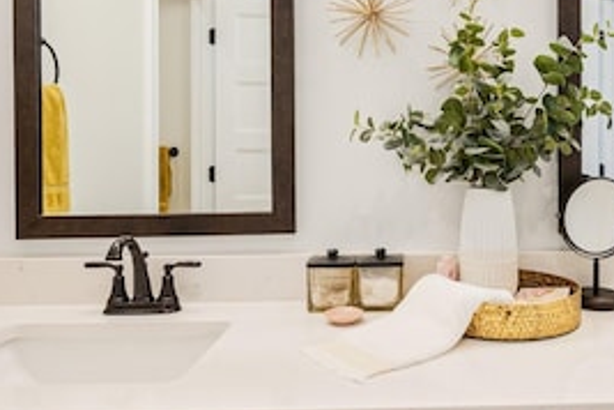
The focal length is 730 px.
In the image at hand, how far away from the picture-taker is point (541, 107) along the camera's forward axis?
1509 millimetres

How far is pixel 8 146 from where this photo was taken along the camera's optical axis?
1754mm

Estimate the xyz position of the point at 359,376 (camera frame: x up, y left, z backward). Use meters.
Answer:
(-0.26, -0.09, -1.11)

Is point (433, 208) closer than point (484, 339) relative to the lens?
No

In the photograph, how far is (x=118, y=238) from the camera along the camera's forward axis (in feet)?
5.54

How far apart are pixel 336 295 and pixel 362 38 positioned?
1.91 feet

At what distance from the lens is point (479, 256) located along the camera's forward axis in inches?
58.1

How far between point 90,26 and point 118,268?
54 cm

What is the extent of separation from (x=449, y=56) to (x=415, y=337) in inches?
25.5

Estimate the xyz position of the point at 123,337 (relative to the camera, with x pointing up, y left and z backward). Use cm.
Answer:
(-27, 36, -157)

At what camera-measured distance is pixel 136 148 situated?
169cm

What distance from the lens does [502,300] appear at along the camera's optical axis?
1.31m

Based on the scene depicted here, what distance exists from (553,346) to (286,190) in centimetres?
69

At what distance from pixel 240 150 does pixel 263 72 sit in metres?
0.18

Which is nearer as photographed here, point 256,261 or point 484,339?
point 484,339

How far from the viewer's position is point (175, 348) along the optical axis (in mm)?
1545

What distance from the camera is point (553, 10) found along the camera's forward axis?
5.19ft

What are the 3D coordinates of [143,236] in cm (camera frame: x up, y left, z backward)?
(-7, 35, -170)

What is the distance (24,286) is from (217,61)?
65cm

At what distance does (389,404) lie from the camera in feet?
3.27
